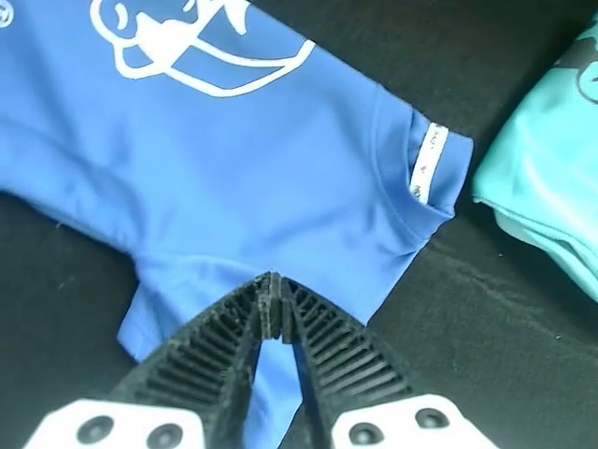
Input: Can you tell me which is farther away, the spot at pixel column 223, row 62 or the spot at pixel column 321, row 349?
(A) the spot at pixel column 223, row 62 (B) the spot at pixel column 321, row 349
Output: A
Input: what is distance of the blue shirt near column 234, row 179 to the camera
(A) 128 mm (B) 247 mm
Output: B
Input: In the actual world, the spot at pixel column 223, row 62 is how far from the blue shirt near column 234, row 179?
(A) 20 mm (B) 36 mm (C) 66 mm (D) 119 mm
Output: C
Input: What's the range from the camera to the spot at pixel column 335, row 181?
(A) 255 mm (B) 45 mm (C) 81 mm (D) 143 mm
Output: A
